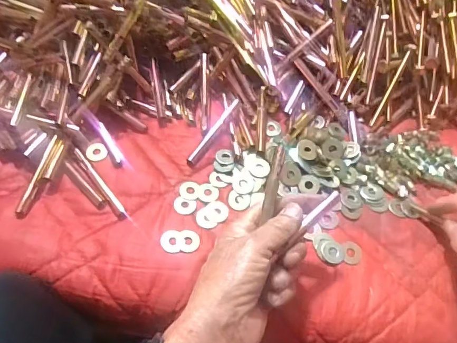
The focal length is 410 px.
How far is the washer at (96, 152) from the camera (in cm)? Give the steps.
Edges: (85, 152), (108, 152)
Physical size ≈ 2.3 cm
Apparent size = 108 - 85 = 23 px
Depth = focal length * physical size / apparent size = 410 * 2.3 / 23 = 41.0 cm
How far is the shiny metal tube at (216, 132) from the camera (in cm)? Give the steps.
Edges: (238, 99), (188, 165)
Physical size ≈ 8.9 cm
Apparent size = sqrt((238 - 188)^2 + (165 - 99)^2) = 83 px
Depth = focal length * physical size / apparent size = 410 * 8.9 / 83 = 44.0 cm
